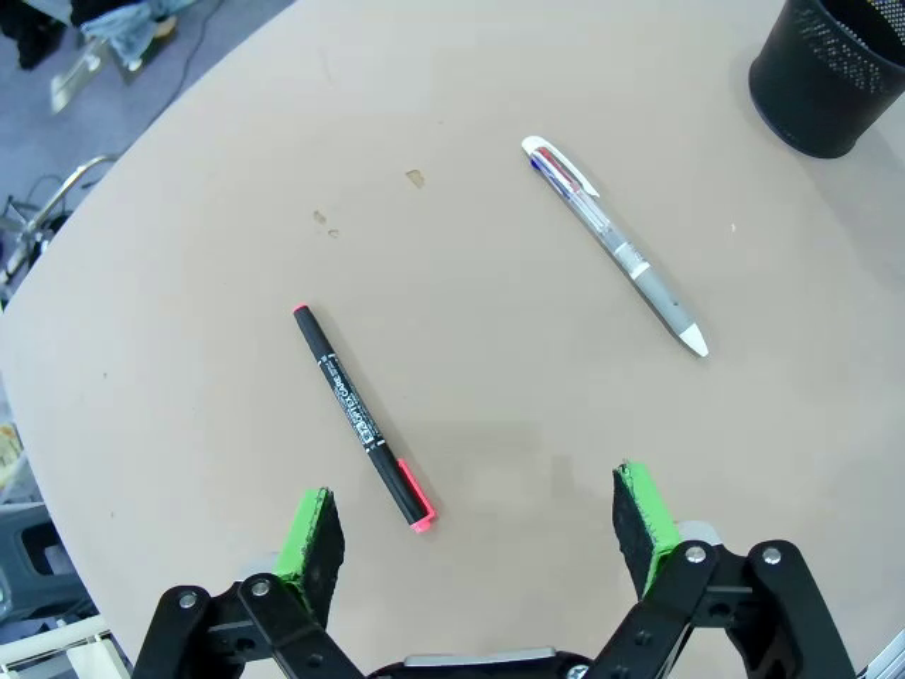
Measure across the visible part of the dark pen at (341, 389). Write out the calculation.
True span: about 13.1 cm
Edge pixels: (294, 311), (427, 528)
Apparent span = sqrt((427 - 294)^2 + (528 - 311)^2) = 255 px
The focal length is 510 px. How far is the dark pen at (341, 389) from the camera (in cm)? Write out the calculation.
Depth = focal length * true span / apparent span = 510 * 13.1 / 255 = 26.2 cm
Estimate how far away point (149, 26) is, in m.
1.40
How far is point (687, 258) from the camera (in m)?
0.24
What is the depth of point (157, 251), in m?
0.29
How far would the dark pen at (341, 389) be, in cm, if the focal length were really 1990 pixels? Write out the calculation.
Depth = focal length * true span / apparent span = 1990 * 13.1 / 255 = 102.2 cm
